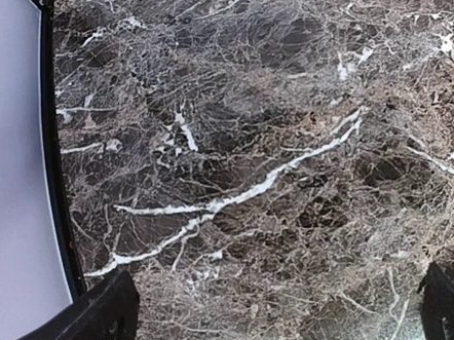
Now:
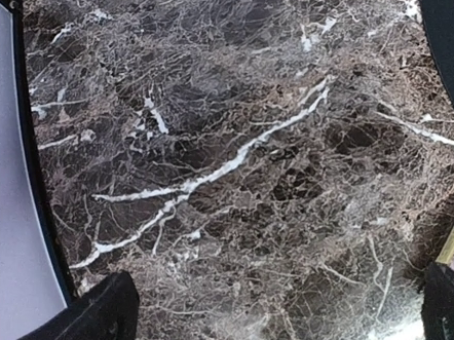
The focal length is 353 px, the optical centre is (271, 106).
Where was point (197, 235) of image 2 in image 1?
[219, 255]
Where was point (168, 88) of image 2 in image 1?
[201, 106]
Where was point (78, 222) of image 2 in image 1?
[97, 231]
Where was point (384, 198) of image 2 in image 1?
[407, 232]
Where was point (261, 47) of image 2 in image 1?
[297, 72]
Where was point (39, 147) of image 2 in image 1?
[62, 151]
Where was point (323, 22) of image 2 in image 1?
[359, 51]
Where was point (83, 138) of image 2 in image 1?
[109, 147]
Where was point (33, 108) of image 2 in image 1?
[58, 110]
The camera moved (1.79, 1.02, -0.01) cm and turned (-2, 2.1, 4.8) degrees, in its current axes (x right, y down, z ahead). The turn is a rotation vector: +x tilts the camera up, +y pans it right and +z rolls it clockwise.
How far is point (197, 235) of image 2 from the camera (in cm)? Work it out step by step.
In image 1: (219, 255)
Lens distortion: too large to triangulate
Estimated depth ≈ 26.9 cm
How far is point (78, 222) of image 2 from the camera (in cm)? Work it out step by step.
In image 1: (97, 231)
Lens distortion: too large to triangulate
Estimated depth ≈ 27.3 cm
